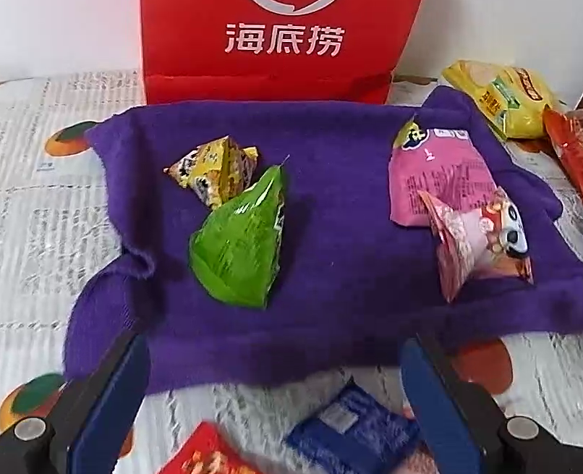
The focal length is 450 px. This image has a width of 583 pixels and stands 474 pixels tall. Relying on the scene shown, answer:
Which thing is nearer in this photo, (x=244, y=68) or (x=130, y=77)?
(x=244, y=68)

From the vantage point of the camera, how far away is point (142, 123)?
12.72 inches

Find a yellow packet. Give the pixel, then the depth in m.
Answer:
(215, 168), 0.274 m

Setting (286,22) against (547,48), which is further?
(547,48)

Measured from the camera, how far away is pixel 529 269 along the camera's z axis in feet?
0.956

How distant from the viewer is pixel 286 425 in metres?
0.230

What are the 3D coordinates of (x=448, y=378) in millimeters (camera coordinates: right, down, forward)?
(35, 32, 92)

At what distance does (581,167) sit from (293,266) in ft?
1.133

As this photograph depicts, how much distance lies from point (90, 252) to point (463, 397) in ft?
0.854

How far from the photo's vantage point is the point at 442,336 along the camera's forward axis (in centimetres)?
25.8

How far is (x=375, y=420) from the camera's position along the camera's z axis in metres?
0.212

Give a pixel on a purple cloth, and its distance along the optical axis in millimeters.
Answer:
[341, 302], 284 millimeters

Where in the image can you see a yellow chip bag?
(508,99)

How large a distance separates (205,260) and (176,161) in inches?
4.06

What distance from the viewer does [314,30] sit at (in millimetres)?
323

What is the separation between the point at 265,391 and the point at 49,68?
39.2cm

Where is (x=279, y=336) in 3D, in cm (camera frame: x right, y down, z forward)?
(-0.6, 5.2, 22.8)

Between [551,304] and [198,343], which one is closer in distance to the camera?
[198,343]

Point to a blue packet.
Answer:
(352,436)

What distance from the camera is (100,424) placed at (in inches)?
3.11

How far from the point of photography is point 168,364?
213mm

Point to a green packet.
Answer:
[244,244]
